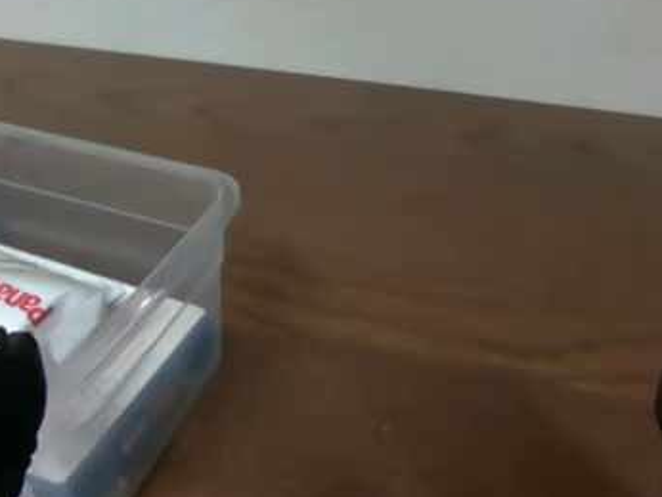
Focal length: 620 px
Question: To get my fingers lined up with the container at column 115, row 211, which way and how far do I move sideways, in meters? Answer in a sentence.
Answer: The lateral offset of the container at column 115, row 211 from the gripper fingertips is 0.121m to the left.

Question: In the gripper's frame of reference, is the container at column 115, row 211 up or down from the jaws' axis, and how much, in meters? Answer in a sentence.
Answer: In the tool frame, the vertical correction needed to align with the container at column 115, row 211 is 0.084m down.

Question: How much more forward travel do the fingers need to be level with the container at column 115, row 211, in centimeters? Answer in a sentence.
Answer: Measured along the approach axis, the fingertips are short of the container at column 115, row 211 by 20.4cm.

